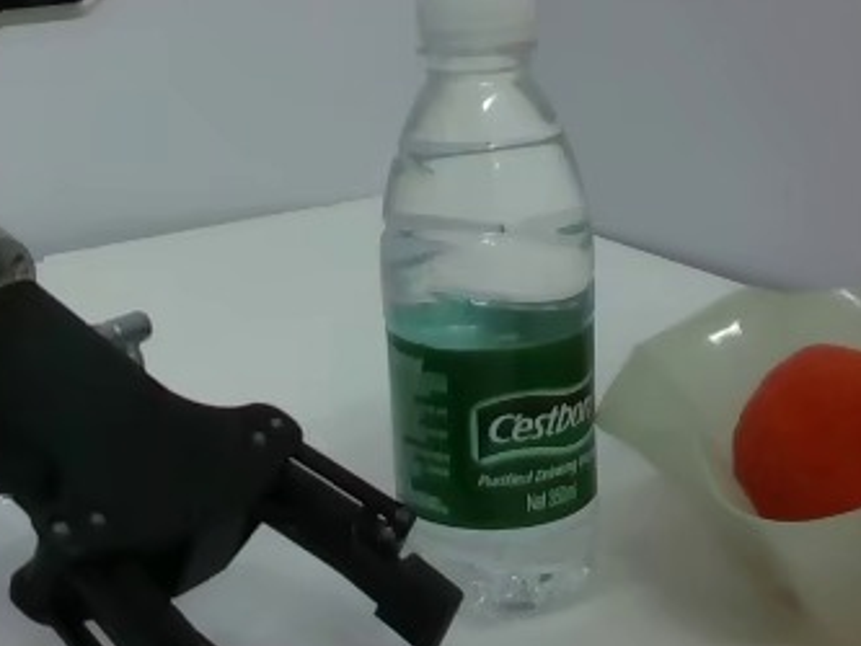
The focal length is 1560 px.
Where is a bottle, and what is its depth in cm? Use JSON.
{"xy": [484, 254], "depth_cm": 41.5}
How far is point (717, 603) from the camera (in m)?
0.446
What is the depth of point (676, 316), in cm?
70.4
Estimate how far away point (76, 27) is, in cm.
87.1
